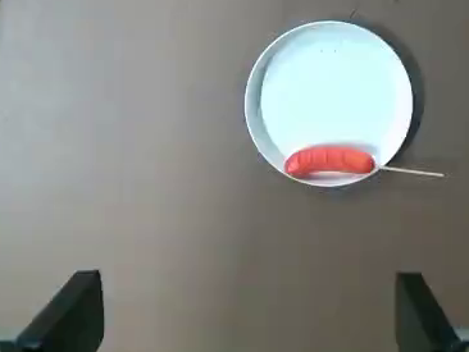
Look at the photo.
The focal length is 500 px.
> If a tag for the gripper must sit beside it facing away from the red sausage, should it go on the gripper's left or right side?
Left.
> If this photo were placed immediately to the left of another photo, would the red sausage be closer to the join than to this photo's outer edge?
Yes.
